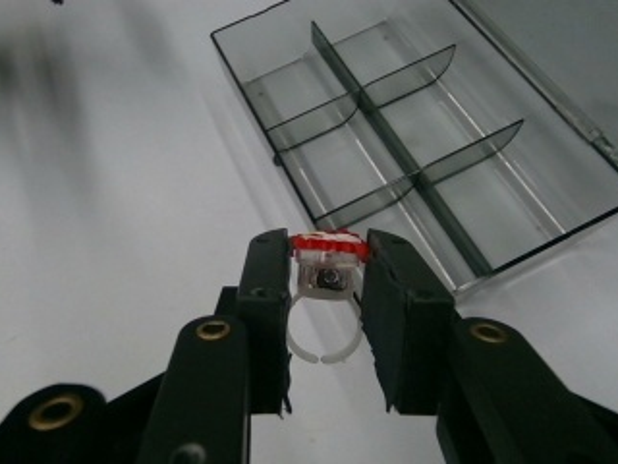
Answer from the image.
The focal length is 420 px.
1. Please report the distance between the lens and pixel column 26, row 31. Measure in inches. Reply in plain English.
Relative to the camera, pixel column 26, row 31 sits at a depth of 12.2 in.
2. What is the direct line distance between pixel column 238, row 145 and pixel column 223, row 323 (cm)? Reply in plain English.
The direct distance between pixel column 238, row 145 and pixel column 223, row 323 works out to 19.8 cm.
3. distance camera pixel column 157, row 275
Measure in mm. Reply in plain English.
The camera is separated from pixel column 157, row 275 by 224 mm.
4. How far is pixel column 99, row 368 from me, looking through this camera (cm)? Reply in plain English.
The camera sees pixel column 99, row 368 at a depth of 20.6 cm.
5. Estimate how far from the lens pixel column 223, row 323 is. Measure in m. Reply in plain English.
The estimated depth of pixel column 223, row 323 from the camera is 0.068 m.
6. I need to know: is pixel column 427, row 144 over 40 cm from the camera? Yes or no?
no
